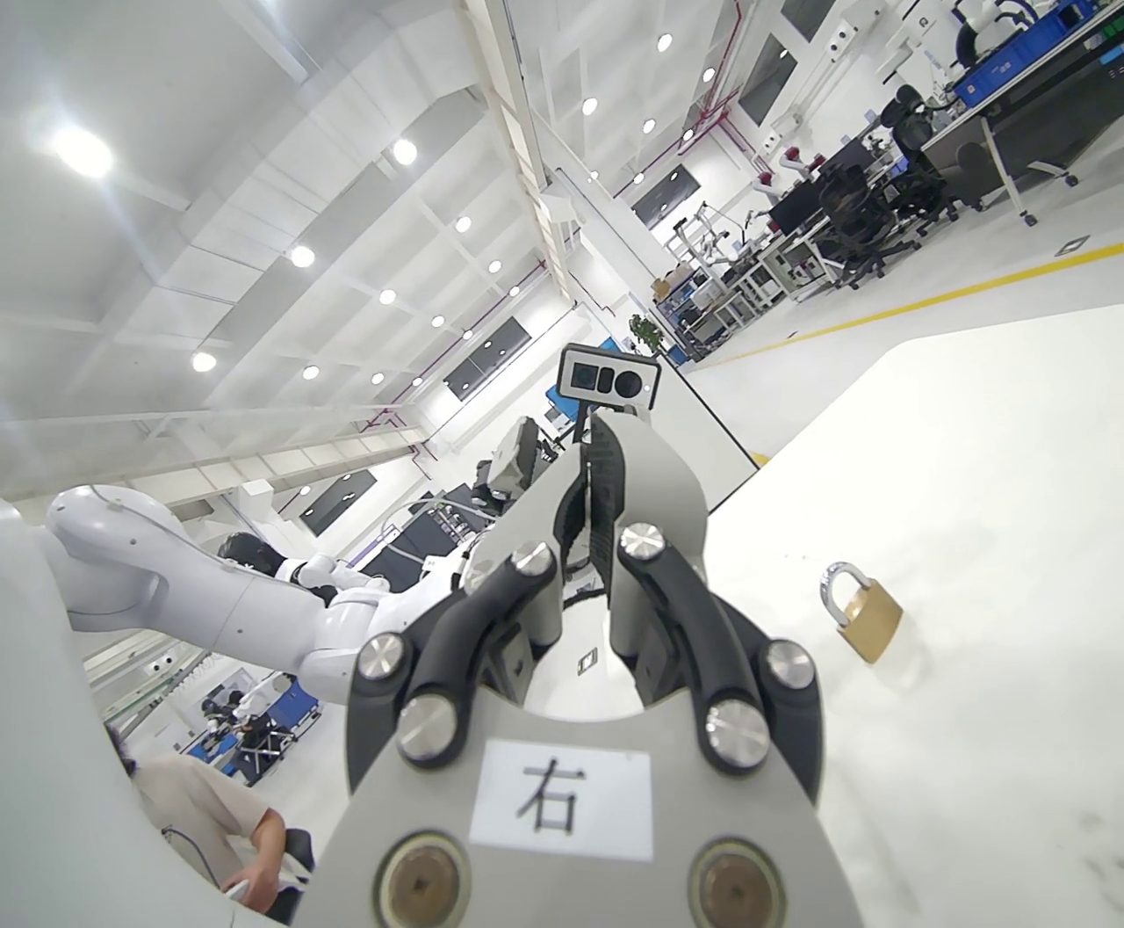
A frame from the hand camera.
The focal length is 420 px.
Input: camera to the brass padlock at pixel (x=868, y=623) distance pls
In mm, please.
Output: 262
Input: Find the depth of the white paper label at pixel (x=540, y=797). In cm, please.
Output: 5.2
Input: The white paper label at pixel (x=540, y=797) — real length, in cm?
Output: 2.3
